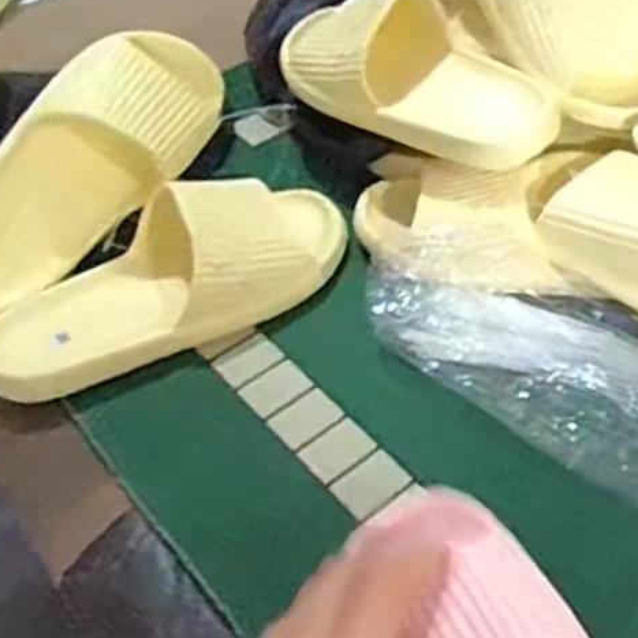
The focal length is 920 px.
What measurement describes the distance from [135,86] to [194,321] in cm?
18.2

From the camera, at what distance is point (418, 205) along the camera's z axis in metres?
0.625

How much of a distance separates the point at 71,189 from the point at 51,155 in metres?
0.030

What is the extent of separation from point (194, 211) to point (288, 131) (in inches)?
7.59

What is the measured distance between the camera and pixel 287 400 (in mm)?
577

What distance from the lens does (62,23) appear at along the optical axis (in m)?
1.062

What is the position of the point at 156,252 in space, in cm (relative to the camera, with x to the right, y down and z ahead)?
(-10.5, -4.6, 62.0)

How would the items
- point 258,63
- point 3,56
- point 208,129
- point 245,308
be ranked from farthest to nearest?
point 3,56, point 258,63, point 208,129, point 245,308

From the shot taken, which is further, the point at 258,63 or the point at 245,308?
the point at 258,63

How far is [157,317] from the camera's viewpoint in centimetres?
60.4

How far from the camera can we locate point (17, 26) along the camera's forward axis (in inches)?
39.17

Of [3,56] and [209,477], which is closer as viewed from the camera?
[209,477]

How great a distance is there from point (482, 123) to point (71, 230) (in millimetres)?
307

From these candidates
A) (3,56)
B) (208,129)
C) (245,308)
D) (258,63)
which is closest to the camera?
(245,308)

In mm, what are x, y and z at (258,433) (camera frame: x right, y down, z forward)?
(-33, 66, 558)

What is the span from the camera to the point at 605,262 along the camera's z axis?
57.8 centimetres

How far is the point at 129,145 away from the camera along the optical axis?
2.131ft

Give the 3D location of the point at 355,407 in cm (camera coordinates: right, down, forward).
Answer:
(2.4, 5.2, 56.4)

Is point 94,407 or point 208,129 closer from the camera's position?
point 94,407

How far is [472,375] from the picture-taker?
0.552 m

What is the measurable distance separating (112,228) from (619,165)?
0.348m

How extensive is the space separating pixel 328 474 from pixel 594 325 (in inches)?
7.32

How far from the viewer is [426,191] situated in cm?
63.1
